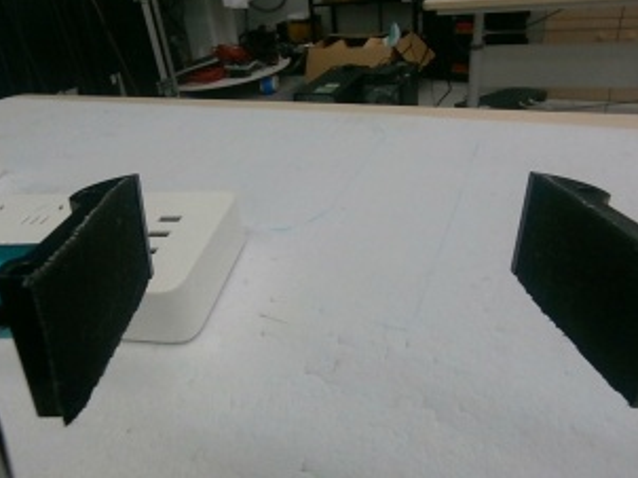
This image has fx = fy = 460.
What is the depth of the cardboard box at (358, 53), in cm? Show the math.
Real size ≈ 67.1 cm
Endpoints: (307, 60), (426, 45)
Size in the image = √((426 - 307)² + (60 - 45)²) = 120 px
Distance = focal length · real size / size in the image = 460 · 67.1 / 120 = 257.2 cm
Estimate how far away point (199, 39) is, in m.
3.050
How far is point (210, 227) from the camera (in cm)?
22.3
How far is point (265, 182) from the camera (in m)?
0.327
